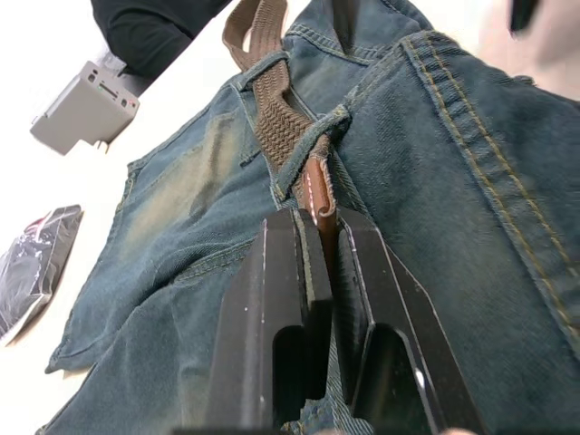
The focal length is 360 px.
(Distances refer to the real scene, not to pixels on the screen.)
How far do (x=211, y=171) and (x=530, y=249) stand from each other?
23.9cm

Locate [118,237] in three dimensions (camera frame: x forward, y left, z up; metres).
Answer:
(0.376, 0.176, -0.023)

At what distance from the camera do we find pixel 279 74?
0.234m

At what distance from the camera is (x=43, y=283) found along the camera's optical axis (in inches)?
16.64

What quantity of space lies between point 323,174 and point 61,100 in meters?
0.704

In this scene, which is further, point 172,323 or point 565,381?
point 172,323

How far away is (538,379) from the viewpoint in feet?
0.279

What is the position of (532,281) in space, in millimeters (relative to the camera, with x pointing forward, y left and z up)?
(94, -66, -17)

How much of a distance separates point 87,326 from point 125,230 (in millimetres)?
108

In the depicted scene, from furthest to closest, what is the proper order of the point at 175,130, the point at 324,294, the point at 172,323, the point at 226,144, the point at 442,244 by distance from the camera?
1. the point at 175,130
2. the point at 226,144
3. the point at 172,323
4. the point at 442,244
5. the point at 324,294

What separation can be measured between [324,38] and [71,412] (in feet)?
1.000

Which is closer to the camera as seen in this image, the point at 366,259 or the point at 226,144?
the point at 366,259

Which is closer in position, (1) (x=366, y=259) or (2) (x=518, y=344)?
(1) (x=366, y=259)

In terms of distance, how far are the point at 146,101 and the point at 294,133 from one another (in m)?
0.630

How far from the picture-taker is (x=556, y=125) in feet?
0.351

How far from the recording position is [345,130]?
0.461ft

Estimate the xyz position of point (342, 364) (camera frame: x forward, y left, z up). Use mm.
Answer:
(70, -11, -29)

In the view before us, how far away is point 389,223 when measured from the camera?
123 mm

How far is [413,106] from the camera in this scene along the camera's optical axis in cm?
12.9

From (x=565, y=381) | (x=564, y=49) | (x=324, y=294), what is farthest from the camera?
(x=564, y=49)

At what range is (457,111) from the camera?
0.119 metres

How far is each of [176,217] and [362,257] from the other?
25.1 cm

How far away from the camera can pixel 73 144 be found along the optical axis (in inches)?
26.92
